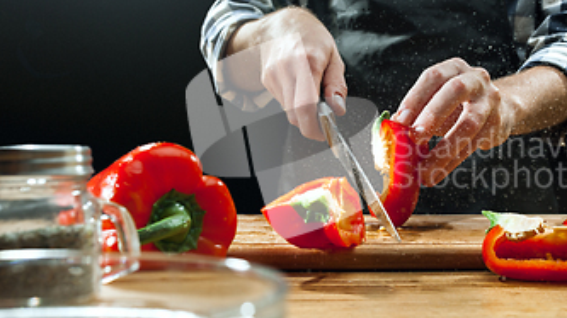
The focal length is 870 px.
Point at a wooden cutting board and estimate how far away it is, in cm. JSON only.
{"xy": [378, 245], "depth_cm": 58.7}
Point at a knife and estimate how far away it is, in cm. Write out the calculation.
Location: (353, 167)
Edge pixels: (319, 104), (397, 242)
Size in pixels = √((397 - 319)² + (242 - 104)²) = 159 px
Actual size ≈ 12.5 cm
Distance = focal length · actual size / size in pixels = 870 · 12.5 / 159 = 68.4 cm
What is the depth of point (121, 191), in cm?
55.4
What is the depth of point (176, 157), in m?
0.58
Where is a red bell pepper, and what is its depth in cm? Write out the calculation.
Location: (169, 201)
Edge pixels: (108, 167), (234, 235)
Size in pixels = √((234 - 108)² + (235 - 167)²) = 143 px
Actual size ≈ 9.6 cm
Distance = focal length · actual size / size in pixels = 870 · 9.6 / 143 = 58.4 cm
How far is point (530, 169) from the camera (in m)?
1.00
